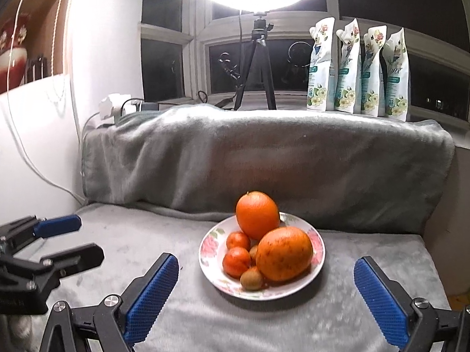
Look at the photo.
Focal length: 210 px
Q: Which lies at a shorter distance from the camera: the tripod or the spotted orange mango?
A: spotted orange mango
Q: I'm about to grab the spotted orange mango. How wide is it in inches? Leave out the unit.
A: 2.8
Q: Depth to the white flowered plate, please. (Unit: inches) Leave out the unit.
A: 12.0
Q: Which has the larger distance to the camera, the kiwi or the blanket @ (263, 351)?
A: kiwi
